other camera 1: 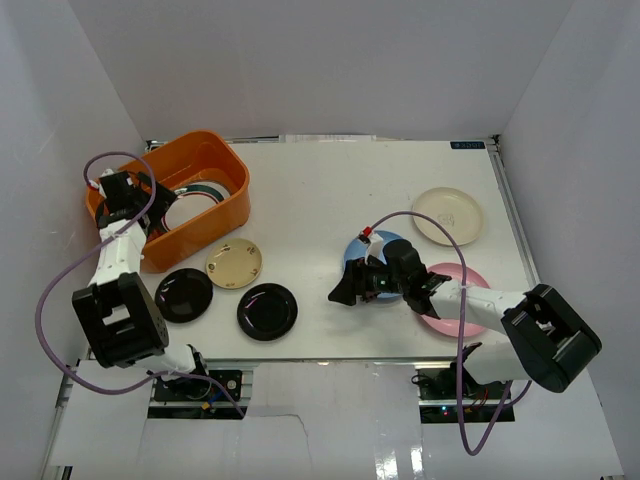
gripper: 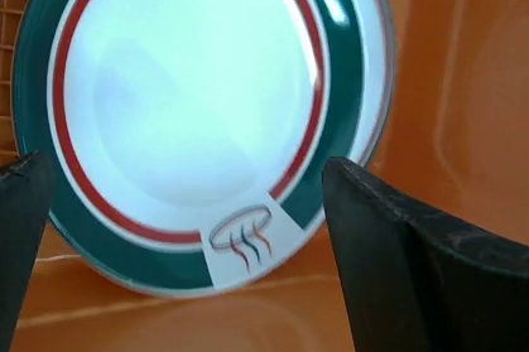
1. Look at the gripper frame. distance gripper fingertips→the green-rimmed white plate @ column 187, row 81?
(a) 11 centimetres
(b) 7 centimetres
(b)
